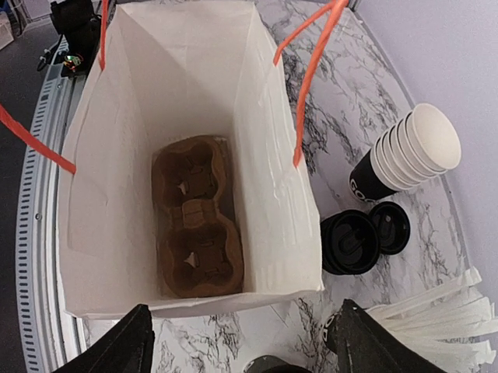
lateral and vertical gripper move to the white paper bag @ (191, 71) (cm; use signs: + is right and up): [-5, 8]
fingers to the white paper bag @ (191, 71) forward along the gripper's axis (cm): 21
TCP approach offset of the smaller black lid @ (390, 217) (cm): 29
the brown pulp cup carrier forward distance from tips along the approach axis (cm): 21
sideways offset of the brown pulp cup carrier from fingertips (cm; positive means right): -6
the smaller black lid @ (390, 217) left-right offset from the fingertips (cm; positive means right): 26
